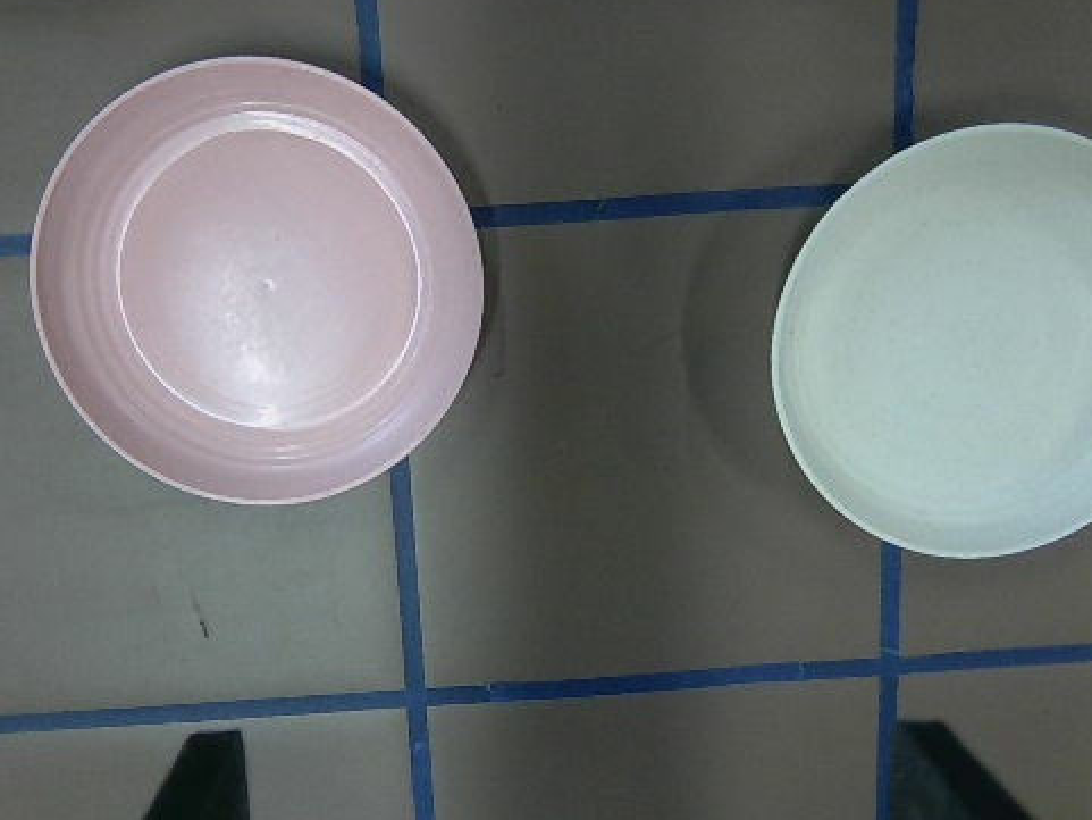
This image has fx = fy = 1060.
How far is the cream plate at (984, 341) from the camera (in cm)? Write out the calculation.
Physical span ≈ 20.2 cm
Opposite edges: (984, 126), (984, 557)
Span in pixels = 557 - 126 = 431 px
Distance from the camera = focal length × physical span / span in pixels = 1060 × 20.2 / 431 = 49.7 cm
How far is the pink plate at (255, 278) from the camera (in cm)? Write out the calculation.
Physical span ≈ 20.6 cm
Opposite edges: (30, 281), (482, 281)
Span in pixels = 482 - 30 = 452 px
Distance from the camera = focal length × physical span / span in pixels = 1060 × 20.6 / 452 = 48.3 cm
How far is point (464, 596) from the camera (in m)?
0.538
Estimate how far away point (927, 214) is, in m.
0.486
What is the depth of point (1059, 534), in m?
0.503
